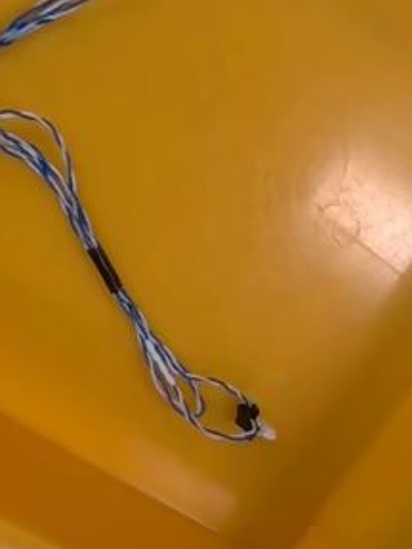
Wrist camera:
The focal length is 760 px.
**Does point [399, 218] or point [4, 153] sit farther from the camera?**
Point [399, 218].

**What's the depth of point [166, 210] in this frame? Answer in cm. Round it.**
Approximately 28 cm.

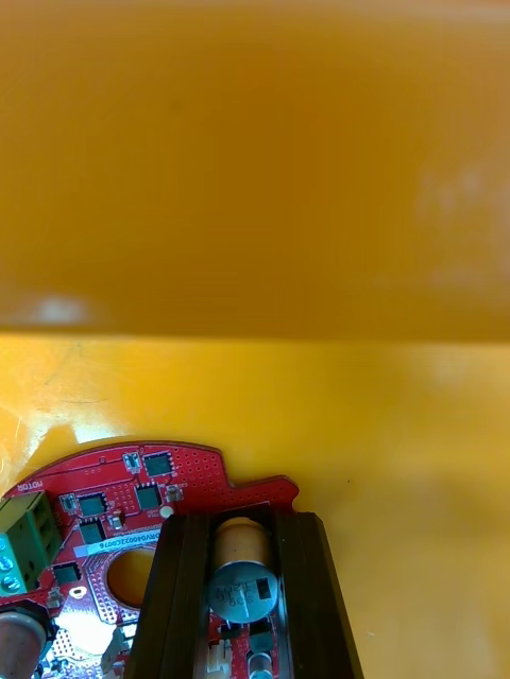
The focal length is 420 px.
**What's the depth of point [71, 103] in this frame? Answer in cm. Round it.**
Approximately 8 cm.

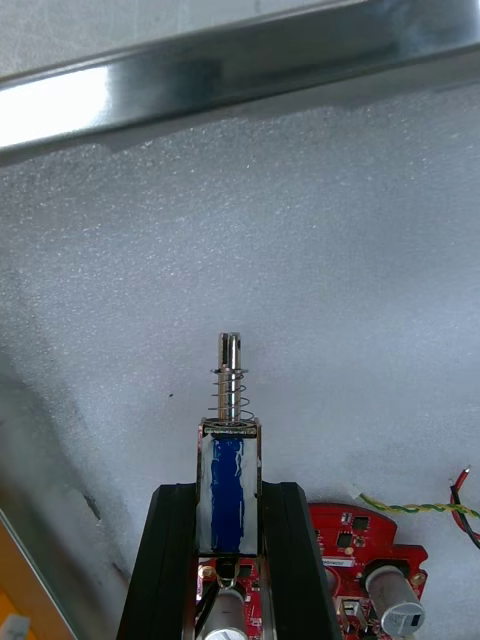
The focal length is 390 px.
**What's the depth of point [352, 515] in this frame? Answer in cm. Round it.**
Approximately 14 cm.

